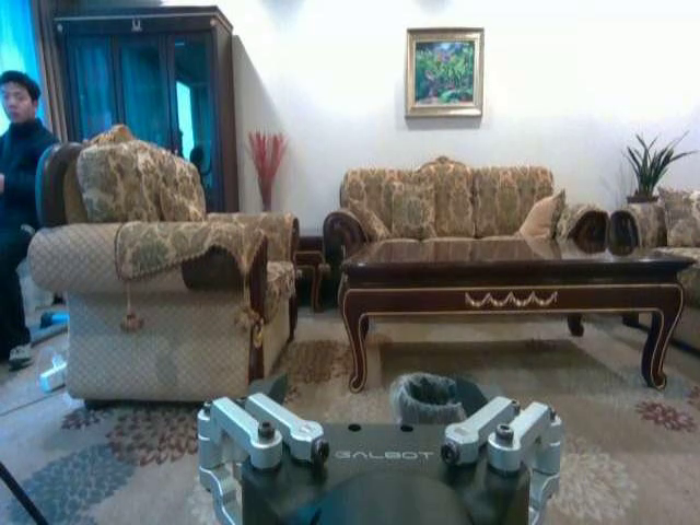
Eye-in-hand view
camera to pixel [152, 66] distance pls 10.8 feet
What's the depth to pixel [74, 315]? 5.1 feet
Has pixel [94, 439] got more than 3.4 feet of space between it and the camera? Yes
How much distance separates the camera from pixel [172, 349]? 5.2 feet
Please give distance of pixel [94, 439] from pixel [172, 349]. 1.3 feet
